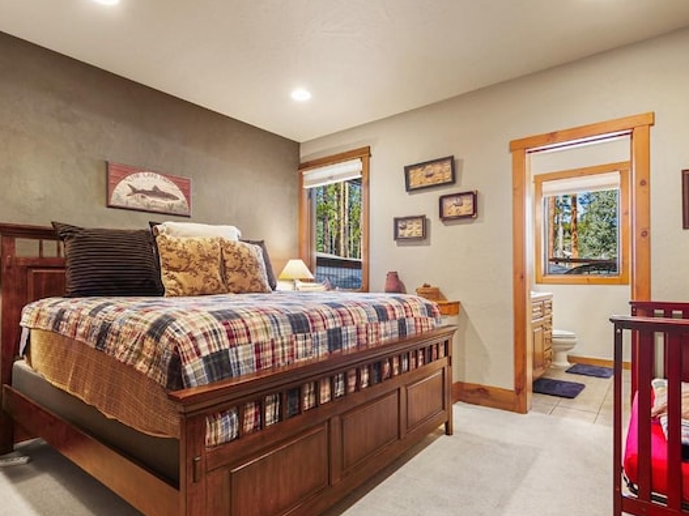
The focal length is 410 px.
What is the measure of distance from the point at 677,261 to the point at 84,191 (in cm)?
405

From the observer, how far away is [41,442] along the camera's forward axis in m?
2.58

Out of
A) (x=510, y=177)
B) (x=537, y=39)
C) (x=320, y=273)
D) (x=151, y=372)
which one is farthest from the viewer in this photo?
(x=320, y=273)

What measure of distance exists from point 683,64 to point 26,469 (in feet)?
14.9

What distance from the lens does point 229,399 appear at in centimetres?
131

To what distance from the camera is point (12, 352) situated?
8.08ft

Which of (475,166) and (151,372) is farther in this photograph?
(475,166)

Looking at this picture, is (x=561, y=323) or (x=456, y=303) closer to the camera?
(x=456, y=303)

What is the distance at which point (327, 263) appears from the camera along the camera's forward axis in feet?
15.9

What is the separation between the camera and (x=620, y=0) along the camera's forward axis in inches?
91.0

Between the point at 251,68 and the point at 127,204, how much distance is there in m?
1.44

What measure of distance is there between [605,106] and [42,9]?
11.9 feet

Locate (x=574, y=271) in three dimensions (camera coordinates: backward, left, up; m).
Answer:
(-5.04, -2.86, -0.17)

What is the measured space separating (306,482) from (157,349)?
80cm

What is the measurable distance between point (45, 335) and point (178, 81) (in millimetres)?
2167

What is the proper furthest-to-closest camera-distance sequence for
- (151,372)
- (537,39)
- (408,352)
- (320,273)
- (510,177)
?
1. (320,273)
2. (510,177)
3. (537,39)
4. (408,352)
5. (151,372)

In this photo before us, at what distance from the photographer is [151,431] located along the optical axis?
1358mm

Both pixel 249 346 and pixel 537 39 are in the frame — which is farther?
pixel 537 39

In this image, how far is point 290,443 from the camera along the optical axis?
1.54m

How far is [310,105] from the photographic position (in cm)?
372

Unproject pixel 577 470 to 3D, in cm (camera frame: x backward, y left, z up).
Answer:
(-214, -124, -114)

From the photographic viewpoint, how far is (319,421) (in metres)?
1.67

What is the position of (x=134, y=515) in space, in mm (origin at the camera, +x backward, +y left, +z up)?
(-1749, 918, -1124)
